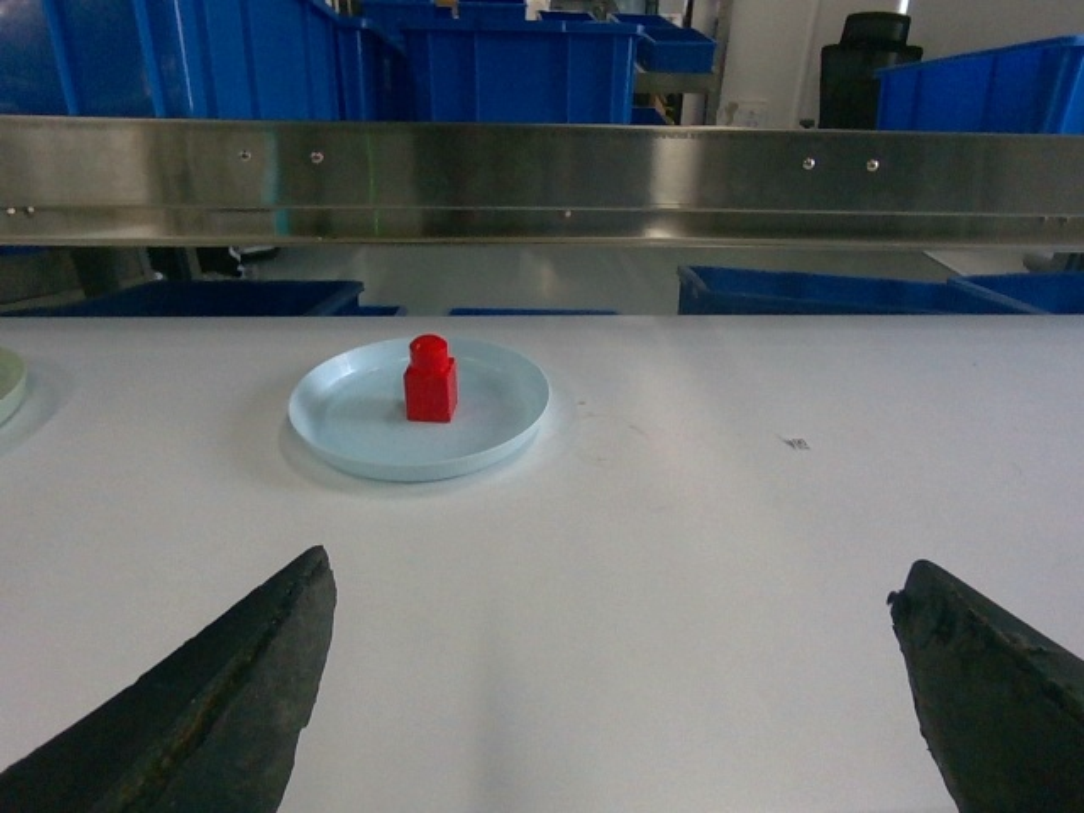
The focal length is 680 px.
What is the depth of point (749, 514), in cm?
40.4
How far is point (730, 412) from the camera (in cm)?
50.8
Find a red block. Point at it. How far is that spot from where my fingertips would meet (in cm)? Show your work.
Where the fingertips would meet: at (613, 573), depth ≈ 10.1 cm
Red block: at (432, 378), depth ≈ 45.7 cm
Forward = object depth − fingertip depth = 45.7 − 10.1 = 35.6 cm
Right of the fingertips ≈ -9.0 cm
Down from the fingertips ≈ -5.1 cm
Distance = √(forward² + right² + down²) = √(35.6² + (-9.0)² + (-5.1)²) = 37.1 cm
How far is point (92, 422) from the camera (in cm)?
47.2
